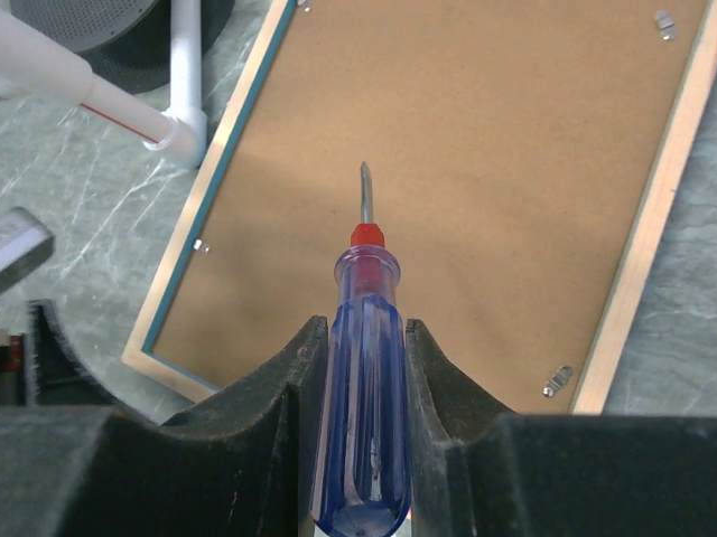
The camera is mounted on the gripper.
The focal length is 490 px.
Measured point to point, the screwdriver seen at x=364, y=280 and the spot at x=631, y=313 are 19.9 cm apart.
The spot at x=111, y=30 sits 40.3 cm from the camera.
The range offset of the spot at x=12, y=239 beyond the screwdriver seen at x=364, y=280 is 10.2 cm.
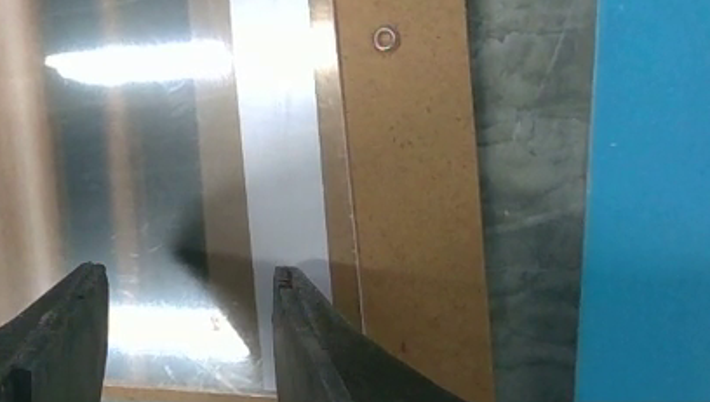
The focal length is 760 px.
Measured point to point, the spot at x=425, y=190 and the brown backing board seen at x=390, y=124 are 1.4 cm apart.
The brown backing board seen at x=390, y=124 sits 14.6 cm from the camera.
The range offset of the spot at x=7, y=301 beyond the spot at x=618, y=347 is 3.8 cm.
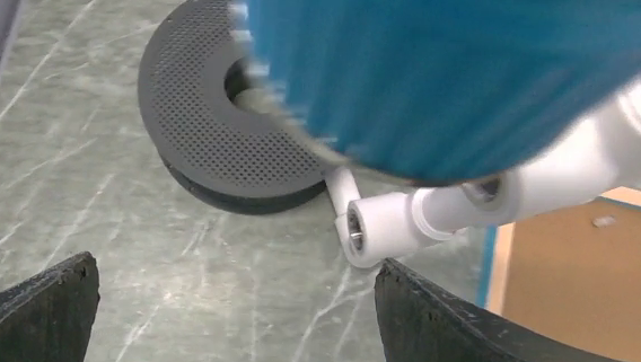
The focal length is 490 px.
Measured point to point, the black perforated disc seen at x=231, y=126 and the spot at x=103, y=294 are 18.8 cm apart.
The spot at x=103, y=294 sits 40.6 cm from the camera.
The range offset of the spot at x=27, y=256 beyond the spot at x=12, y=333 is 31.7 cm.
